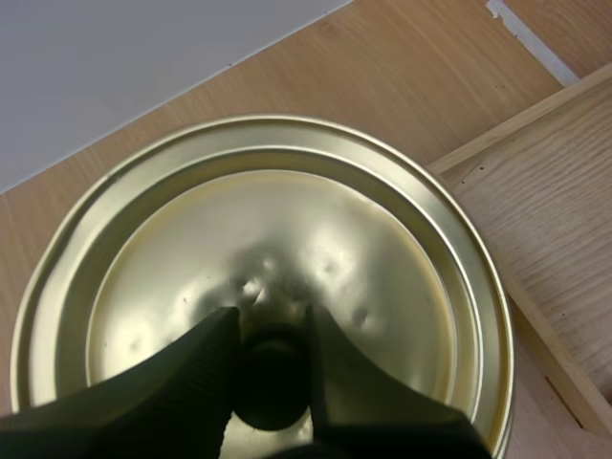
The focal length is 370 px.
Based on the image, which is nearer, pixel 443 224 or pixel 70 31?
pixel 443 224

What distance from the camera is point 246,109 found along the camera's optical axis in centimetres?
26.3

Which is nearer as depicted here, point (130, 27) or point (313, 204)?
point (313, 204)

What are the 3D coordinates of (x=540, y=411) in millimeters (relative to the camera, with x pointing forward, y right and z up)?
(197, 122, -98)

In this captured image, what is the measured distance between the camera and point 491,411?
0.129 m

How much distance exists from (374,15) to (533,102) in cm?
12.9

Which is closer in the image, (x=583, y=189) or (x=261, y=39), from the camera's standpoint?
(x=583, y=189)

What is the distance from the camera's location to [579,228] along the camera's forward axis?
0.695ft

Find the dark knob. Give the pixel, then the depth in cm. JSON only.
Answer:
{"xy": [273, 383], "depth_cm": 11.2}

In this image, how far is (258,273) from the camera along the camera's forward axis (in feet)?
0.460

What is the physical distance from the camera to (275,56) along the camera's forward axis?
10.73 inches

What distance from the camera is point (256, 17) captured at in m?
0.266

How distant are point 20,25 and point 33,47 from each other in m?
0.026

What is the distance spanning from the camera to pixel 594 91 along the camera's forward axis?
224 mm

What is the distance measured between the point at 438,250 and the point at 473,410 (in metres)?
0.058

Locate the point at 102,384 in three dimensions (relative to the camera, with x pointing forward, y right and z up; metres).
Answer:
(0.073, -0.042, -0.031)

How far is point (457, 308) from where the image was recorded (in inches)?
5.44
